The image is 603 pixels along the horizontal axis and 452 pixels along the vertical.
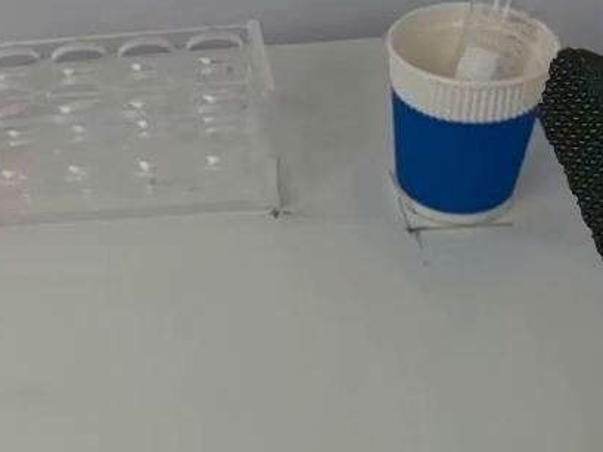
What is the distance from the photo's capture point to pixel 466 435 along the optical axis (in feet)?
1.345

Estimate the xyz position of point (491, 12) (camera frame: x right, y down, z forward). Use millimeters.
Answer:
(90, -105, 485)

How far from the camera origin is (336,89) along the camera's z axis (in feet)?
1.980

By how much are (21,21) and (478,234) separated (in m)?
0.330

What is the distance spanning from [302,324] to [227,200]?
9.1 centimetres

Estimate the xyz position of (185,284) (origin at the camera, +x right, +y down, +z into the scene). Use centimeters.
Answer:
(-5.8, 2.8, 46.8)

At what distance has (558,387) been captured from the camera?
1.415ft

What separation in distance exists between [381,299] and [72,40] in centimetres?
30.1

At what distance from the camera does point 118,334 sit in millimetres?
441

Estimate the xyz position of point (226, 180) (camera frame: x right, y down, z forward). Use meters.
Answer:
(-0.042, -0.025, 0.522)

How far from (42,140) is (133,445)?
0.214 meters

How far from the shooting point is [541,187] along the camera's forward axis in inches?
20.97

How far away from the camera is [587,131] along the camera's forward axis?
12.3 cm

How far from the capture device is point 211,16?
645 millimetres

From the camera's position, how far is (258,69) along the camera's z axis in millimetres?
573

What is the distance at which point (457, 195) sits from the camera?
491 millimetres
